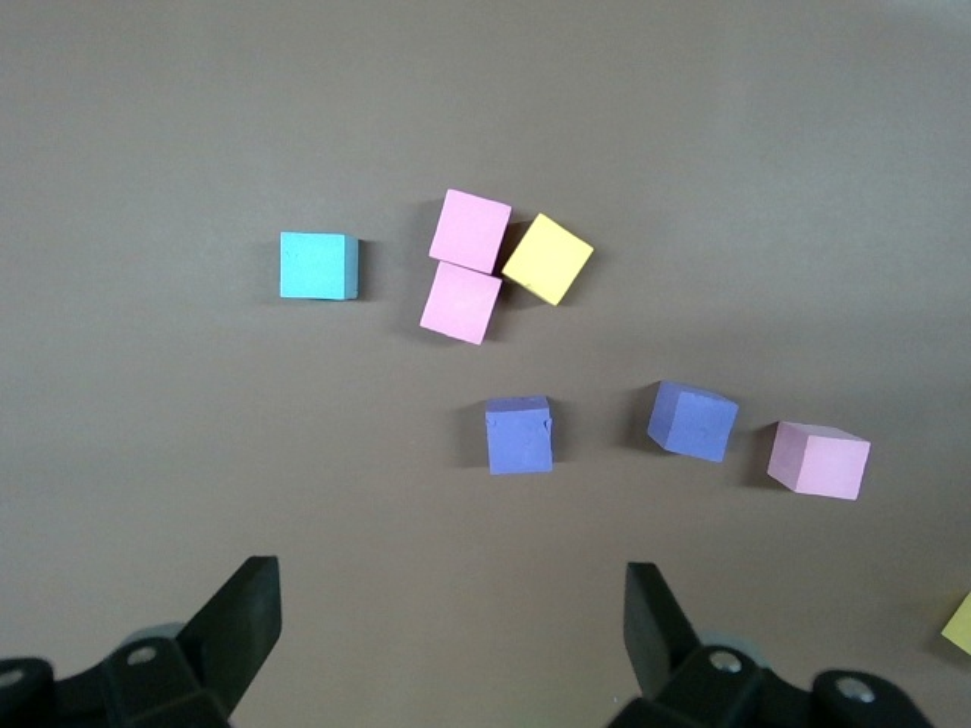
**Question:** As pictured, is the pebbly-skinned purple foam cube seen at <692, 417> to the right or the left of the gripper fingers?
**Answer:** right

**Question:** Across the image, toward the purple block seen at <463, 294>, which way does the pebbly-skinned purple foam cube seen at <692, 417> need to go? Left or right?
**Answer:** left

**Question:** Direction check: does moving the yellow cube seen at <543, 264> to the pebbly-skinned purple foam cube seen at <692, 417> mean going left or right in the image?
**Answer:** right

